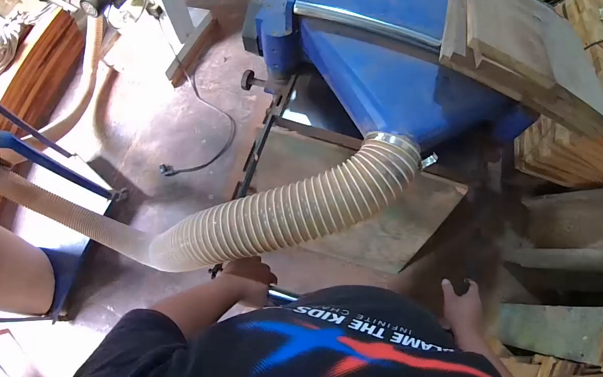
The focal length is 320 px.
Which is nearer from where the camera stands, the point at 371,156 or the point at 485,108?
the point at 371,156

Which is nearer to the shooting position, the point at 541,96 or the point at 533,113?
the point at 541,96

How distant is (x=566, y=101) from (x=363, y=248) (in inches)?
40.94

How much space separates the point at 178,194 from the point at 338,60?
1241 mm

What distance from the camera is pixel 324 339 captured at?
26.5 cm

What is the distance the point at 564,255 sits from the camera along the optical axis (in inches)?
41.96

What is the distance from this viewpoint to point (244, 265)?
649mm

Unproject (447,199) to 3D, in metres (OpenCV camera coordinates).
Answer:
(0.500, 0.040, 1.004)

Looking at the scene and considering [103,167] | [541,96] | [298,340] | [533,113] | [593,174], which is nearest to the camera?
[298,340]

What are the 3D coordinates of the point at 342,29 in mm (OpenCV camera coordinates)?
(77, -320, 574)

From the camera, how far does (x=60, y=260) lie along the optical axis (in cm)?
130.5

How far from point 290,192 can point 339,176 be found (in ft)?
0.280

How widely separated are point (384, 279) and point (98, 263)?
150.4 cm

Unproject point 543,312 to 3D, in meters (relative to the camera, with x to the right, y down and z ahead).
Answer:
(1.020, 0.553, 0.983)

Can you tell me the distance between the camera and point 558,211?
3.673ft

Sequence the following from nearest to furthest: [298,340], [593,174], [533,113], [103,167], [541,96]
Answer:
1. [298,340]
2. [541,96]
3. [533,113]
4. [593,174]
5. [103,167]

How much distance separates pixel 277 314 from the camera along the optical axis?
0.294 meters

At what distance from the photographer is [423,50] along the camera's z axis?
0.550 meters

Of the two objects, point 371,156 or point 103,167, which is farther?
point 103,167

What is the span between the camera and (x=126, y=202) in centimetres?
150.7

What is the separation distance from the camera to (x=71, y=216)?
3.241 ft

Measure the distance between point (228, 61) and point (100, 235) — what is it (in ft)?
4.188

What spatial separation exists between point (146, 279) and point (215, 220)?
3.528 ft
